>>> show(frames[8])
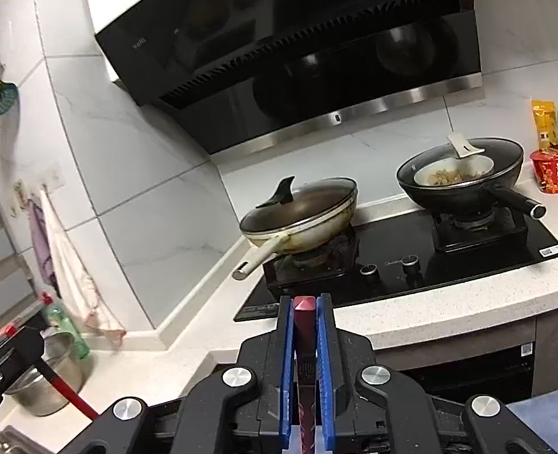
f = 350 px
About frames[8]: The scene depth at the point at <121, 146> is 823 mm.
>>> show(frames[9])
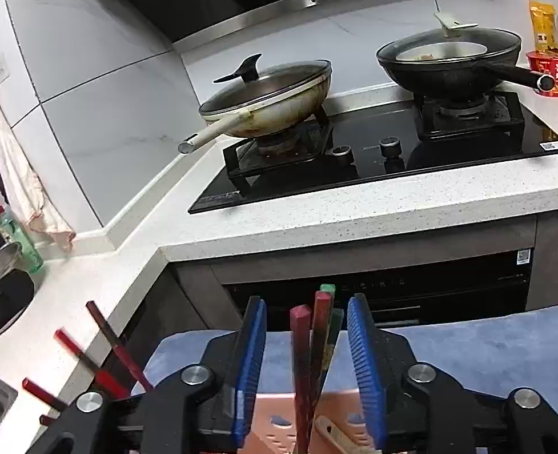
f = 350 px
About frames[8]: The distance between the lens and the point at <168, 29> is 708 mm.
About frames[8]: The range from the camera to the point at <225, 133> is 1068 mm.
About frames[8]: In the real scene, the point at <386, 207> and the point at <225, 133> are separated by 555 mm, point to point.
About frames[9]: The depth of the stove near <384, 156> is 615 mm.
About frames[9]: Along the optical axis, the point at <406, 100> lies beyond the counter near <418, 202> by 401 mm.
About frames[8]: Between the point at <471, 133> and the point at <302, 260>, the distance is 638 mm.
